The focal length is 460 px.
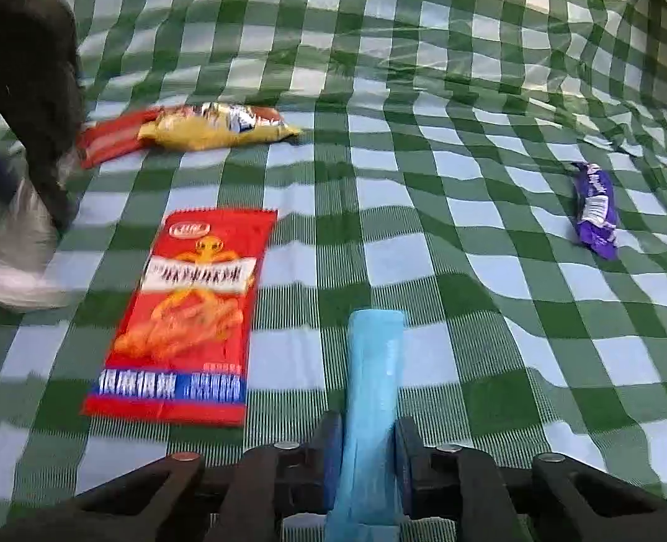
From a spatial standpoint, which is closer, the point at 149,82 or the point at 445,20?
the point at 149,82

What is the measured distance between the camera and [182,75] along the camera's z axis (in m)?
0.400

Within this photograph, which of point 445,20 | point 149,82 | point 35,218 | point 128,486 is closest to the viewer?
point 128,486

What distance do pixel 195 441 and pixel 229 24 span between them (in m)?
0.408

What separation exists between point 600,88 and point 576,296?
15.53 inches

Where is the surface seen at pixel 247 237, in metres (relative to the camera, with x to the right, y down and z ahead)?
(-0.044, -0.018, 0.235)

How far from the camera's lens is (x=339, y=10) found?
1.400 ft

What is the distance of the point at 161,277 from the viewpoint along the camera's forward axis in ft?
0.682

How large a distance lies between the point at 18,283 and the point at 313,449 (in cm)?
19.7

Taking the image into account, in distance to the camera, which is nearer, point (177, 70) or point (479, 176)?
point (479, 176)

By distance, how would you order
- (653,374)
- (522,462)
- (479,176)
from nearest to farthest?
(522,462), (653,374), (479,176)

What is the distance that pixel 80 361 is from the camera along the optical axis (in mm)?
174

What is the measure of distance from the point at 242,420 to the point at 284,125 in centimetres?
22.9

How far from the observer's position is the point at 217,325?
0.186 m

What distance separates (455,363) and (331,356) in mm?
50

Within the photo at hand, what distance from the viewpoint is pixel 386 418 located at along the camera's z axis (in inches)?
5.07

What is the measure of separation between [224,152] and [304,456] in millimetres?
256

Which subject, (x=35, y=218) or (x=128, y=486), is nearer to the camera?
(x=128, y=486)

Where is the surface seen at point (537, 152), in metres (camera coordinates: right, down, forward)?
(0.171, -0.105, 0.363)

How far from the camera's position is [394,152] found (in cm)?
32.7

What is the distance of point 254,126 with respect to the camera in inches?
12.37

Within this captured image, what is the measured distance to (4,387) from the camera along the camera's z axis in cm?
15.8

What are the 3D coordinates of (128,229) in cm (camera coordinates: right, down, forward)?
(-11.6, -2.5, 24.4)
